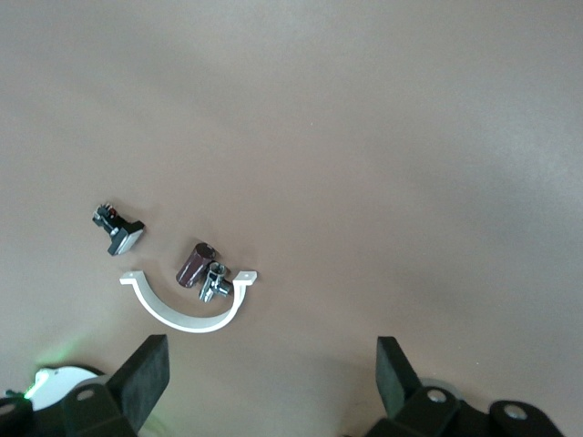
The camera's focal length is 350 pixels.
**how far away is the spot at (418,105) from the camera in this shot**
14.2 inches

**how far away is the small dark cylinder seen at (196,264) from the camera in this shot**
18.0 inches

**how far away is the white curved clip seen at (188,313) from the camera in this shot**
20.7 inches

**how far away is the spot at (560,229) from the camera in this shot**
15.2 inches

